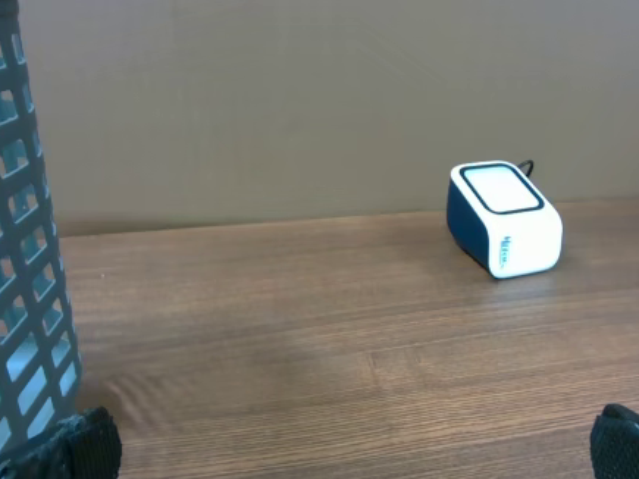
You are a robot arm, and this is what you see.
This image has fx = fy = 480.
Operator: Exercise: find the lateral displacement from the fingertips to the white barcode scanner at [506, 224].
Robot: right 5.8 inches
Operator: How far ahead of the fingertips is the white barcode scanner at [506, 224], measured along the gripper's pointing direction?
Robot: about 14.7 inches
